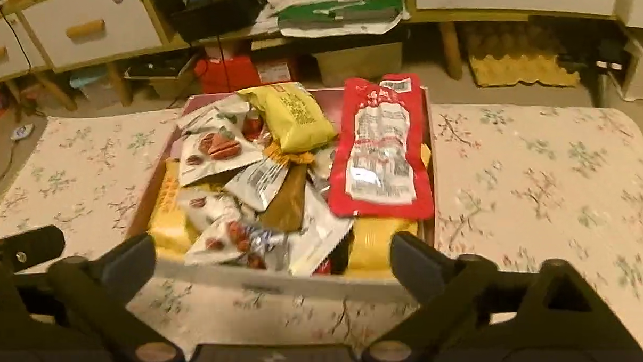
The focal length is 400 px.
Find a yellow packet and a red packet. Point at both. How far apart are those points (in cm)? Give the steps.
Yellow packet: pixel (297, 117), depth ≈ 31.6 cm
Red packet: pixel (382, 146), depth ≈ 29.7 cm
Difference across the image ≈ 6.9 cm
Depth difference = 31.6 − 29.7 = 1.9 cm
Distance = √(difference across the image² + depth difference²) = √(6.9² + 1.9²) = 7.2 cm
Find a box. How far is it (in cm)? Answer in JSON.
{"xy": [275, 282], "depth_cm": 27.4}
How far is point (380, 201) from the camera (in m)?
0.275
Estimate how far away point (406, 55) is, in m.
0.944
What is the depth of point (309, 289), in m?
0.272
